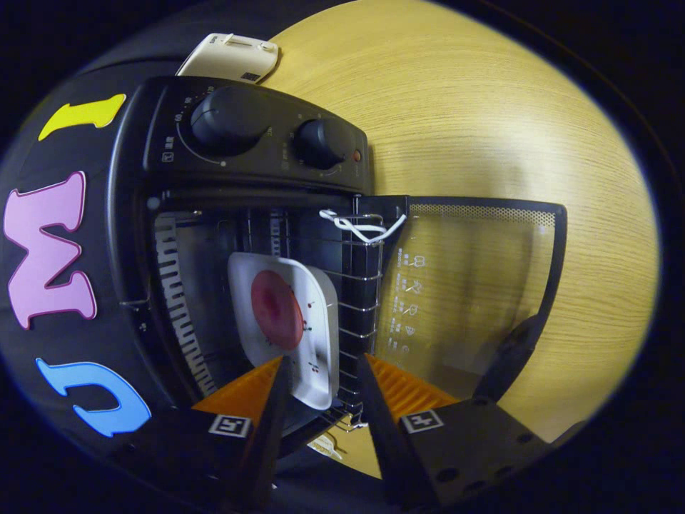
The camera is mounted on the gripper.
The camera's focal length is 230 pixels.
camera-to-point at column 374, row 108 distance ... 183 mm
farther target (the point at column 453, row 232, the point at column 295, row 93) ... the point at column 295, row 93
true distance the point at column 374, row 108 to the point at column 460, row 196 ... 132 mm
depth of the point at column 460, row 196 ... 163 mm
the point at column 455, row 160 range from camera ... 160 mm
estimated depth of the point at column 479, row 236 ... 161 mm
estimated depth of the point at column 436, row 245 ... 182 mm
